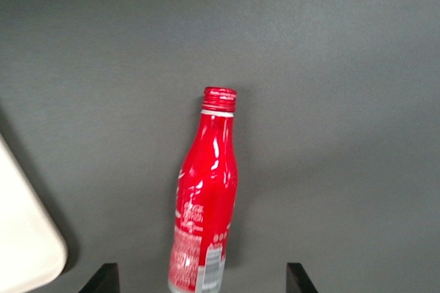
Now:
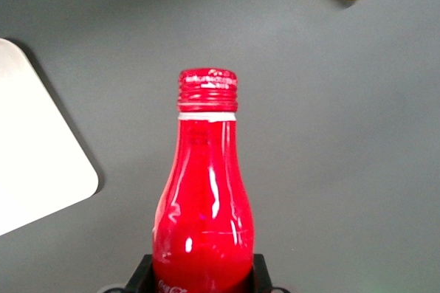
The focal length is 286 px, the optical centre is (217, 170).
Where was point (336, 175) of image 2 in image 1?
out of view
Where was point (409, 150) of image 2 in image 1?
out of view
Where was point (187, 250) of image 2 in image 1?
moved
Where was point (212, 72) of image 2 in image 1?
moved
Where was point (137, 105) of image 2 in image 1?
[140, 131]
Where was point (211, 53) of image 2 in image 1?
[272, 42]
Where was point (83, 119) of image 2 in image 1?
[44, 153]
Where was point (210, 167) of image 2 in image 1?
moved
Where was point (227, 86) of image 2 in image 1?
moved
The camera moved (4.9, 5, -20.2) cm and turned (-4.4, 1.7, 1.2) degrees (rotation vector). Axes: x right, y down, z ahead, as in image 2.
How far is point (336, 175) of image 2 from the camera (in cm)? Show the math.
In image 1: out of view, so can't triangulate
Depth by eye ≈ 53.3 cm
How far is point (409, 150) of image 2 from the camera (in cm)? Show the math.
In image 1: out of view, so can't triangulate
Depth by eye ≈ 53.4 cm
